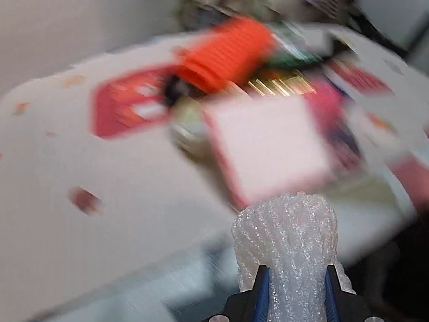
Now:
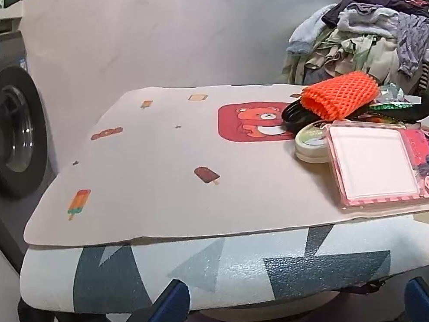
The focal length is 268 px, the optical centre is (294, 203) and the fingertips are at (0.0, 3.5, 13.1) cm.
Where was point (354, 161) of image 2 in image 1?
[246, 149]
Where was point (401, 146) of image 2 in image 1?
[303, 115]
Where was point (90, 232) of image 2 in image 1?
[3, 317]
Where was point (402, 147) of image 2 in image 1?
[304, 116]
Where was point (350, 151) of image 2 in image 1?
[240, 137]
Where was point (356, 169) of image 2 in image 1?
[250, 158]
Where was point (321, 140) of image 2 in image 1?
[205, 127]
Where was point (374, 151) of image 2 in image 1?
[270, 129]
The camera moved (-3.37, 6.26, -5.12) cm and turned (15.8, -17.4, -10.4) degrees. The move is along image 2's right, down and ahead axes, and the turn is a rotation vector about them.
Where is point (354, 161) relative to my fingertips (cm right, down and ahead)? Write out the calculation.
Match in image 1: (246, 149)
Lens distortion: small
With the camera's turn undone = (246, 149) rotated by (-15.8, 17.4, 10.4) degrees = (332, 224)
Disparity in y = 224 - 161 = 63 px
Pixels from centre = 224 - 203 = 21 px
Depth = (focal length * move down - pixels from centre * move ahead) / disparity = (268 * 6.26 - 21 * (-5.12)) / 63 = (1677.68 - (-107.52)) / 63 = 1785.2 / 63 = 28.3 cm
Right of the camera = (x - centre x) * depth / focal length = (354 - 294) * 28.3 / 268 = 6.3 cm
Down from the camera = (y - centre y) * depth / focal length = (161 - 203) * 28.3 / 268 = -4.4 cm
Offset = (right, down, depth) - fingertips = (6.3, -4.4, 28.3) - (0.0, 3.5, 13.1) = (6.3, -7.9, 15.2) cm
Between the fingers? no
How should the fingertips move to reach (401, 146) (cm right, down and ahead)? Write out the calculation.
Match in image 1: (303, 115)
Lens distortion: large, but it mostly cancels out here
With the camera's turn undone = (303, 115) rotated by (-15.8, 17.4, 10.4) degrees = (395, 200)
Disparity in y = 200 - 146 = 54 px
Pixels from centre = 200 - 203 = -3 px
Depth = (focal length * move down - pixels from centre * move ahead) / disparity = (268 * 6.26 - (-3) * (-5.12)) / 54 = (1677.68 - 15.36) / 54 = 1662.32 / 54 = 30.8 cm
Right of the camera ≈ 13.2 cm
Down from the camera ≈ -7.0 cm
Offset = (right, down, depth) - fingertips = (13.2, -7.0, 30.8) - (0.0, 3.5, 13.1) = (13.2, -10.5, 17.7) cm
Between the fingers? no
